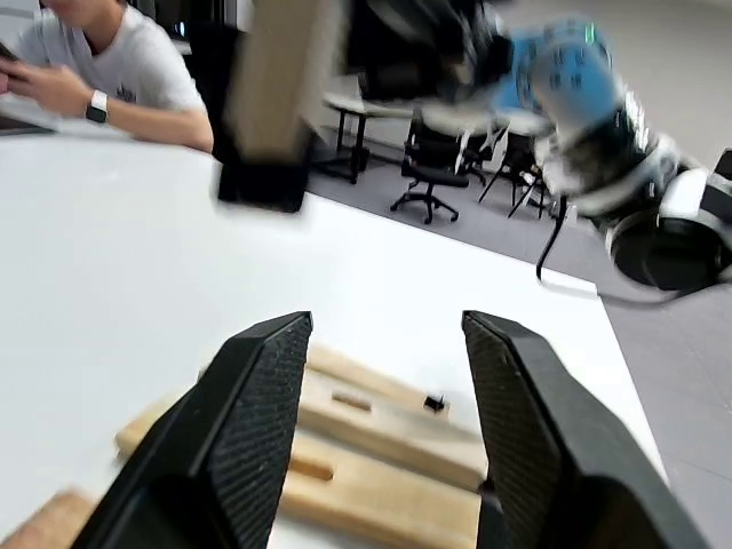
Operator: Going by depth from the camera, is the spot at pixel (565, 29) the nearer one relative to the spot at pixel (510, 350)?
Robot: No.
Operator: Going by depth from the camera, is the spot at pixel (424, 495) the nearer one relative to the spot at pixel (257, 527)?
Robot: No.
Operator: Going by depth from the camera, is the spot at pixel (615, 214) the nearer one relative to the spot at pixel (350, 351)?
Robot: Yes.
